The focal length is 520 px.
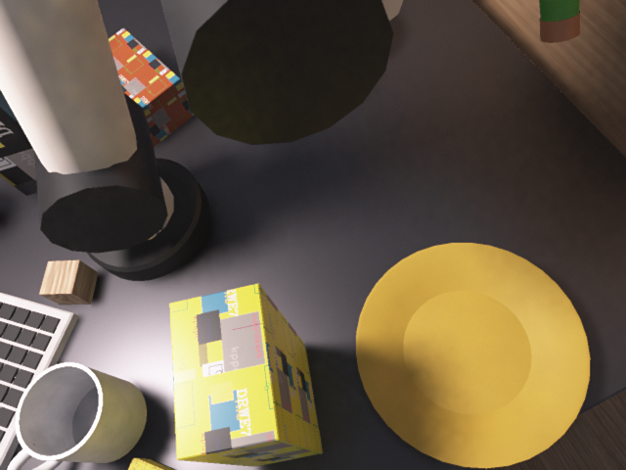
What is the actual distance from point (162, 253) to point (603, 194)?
17.53 inches

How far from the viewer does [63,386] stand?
18.63 inches

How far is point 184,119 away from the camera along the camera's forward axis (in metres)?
0.638

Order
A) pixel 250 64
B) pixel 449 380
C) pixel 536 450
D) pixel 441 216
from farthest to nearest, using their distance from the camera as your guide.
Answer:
1. pixel 441 216
2. pixel 449 380
3. pixel 536 450
4. pixel 250 64

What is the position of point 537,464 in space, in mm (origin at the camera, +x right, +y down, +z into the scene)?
(489, 499, 1123)

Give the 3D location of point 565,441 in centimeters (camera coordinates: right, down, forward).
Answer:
(55.5, 45.2, 113.3)

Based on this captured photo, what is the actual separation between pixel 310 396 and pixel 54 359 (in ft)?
0.889

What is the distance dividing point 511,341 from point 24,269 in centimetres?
52.5

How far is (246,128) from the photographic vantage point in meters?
0.277

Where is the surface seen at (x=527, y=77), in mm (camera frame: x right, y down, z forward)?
(244, -178, 586)

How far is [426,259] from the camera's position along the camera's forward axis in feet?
1.623

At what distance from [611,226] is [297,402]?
34.6 cm

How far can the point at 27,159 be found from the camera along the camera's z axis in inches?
22.78

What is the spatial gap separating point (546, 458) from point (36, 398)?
1.066m

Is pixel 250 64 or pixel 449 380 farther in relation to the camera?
pixel 449 380

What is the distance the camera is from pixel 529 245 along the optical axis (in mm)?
503

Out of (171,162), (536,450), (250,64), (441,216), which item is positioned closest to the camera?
(250,64)

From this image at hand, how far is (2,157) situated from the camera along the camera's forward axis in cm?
56.7

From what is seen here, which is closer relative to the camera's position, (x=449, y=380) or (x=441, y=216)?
(x=449, y=380)

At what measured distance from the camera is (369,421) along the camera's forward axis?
0.459m

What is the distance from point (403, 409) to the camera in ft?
1.460

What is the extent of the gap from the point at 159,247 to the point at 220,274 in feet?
0.223
